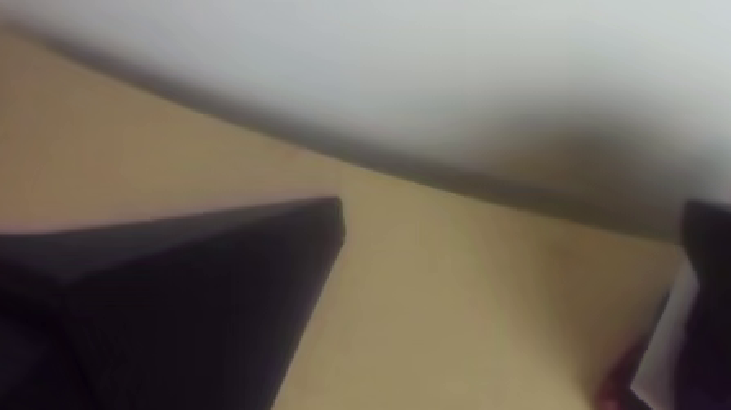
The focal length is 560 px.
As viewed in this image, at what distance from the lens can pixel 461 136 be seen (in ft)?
2.197

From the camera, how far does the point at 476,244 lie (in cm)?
52.2

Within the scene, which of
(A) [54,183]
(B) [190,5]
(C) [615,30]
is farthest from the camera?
(B) [190,5]

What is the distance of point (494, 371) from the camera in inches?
16.93

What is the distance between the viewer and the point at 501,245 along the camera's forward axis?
0.521 m

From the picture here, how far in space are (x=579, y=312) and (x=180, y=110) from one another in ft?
1.632

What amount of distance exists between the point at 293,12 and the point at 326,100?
0.124 meters

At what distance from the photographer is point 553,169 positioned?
65.0 cm

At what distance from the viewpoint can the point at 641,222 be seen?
0.657 meters

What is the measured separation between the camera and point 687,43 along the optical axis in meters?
0.473

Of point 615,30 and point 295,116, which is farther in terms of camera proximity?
point 295,116

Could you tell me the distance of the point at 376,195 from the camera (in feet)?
1.865

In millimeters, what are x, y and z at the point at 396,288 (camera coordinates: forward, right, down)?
(491, 25, 73)

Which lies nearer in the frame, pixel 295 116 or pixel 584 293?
pixel 584 293

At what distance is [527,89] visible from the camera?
588 millimetres

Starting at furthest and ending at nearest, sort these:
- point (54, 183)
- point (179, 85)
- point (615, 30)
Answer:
point (179, 85) → point (54, 183) → point (615, 30)

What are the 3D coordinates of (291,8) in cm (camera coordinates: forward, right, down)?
(64.2, -9.5, -22.7)

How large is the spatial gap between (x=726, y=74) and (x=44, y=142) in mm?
782

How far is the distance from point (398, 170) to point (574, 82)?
0.276 meters

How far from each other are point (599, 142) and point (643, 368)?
32.1 centimetres

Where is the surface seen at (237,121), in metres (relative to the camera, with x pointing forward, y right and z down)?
(0.821, -0.192, -0.115)

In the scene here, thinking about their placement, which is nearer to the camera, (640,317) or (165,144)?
(640,317)

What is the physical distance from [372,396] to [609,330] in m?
0.207
